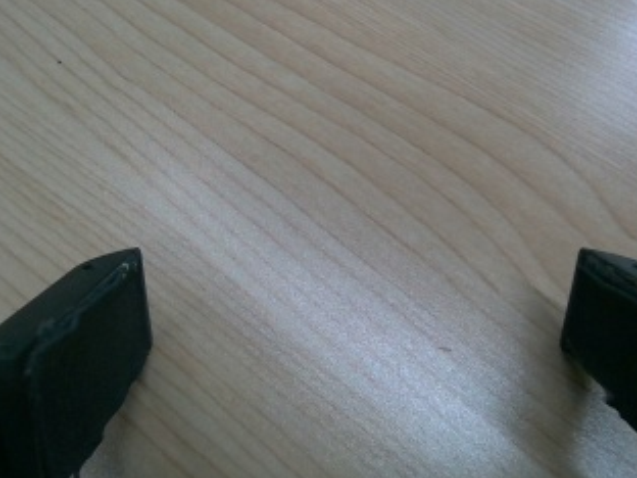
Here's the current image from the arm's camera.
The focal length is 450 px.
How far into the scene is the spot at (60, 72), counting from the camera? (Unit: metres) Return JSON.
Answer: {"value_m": 0.137}
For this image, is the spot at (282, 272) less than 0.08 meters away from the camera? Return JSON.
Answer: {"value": false}
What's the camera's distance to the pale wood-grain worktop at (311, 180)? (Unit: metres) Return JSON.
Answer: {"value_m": 0.118}
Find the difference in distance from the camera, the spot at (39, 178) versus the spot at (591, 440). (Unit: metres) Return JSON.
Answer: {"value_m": 0.029}
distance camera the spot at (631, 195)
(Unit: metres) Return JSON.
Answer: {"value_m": 0.116}
